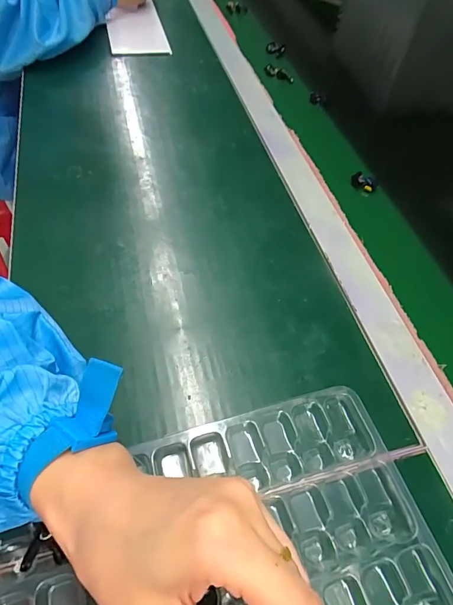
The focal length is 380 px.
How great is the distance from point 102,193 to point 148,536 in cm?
35.8

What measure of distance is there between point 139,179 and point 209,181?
0.262 feet

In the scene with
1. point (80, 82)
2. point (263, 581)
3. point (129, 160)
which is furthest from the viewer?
point (80, 82)

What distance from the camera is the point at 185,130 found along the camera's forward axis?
0.491 metres

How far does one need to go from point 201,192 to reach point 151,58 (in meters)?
0.309

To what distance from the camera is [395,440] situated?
289 millimetres

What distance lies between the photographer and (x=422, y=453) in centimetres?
28.4

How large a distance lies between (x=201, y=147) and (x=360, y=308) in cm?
27.9

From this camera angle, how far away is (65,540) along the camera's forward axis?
17.0 cm

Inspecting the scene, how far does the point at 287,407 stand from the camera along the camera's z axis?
0.267 meters

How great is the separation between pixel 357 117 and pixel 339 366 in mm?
451

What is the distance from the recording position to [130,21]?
608 millimetres

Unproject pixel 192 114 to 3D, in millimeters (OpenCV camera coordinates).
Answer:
(-45, -246, 500)

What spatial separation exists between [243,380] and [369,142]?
0.509 meters

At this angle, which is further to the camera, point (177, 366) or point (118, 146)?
point (118, 146)

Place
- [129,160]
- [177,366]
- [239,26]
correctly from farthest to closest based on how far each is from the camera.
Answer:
[239,26], [129,160], [177,366]

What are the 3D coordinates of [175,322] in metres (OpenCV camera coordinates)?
(-0.044, 0.018, 0.330)

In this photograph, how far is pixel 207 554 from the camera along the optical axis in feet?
0.455

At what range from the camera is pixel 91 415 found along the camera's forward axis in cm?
20.7

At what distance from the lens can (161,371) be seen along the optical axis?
307 mm

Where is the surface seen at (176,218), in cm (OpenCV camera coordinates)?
(-5.2, -8.8, 40.0)

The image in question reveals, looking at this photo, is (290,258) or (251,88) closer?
(290,258)

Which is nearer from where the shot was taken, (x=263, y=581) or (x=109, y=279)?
(x=263, y=581)
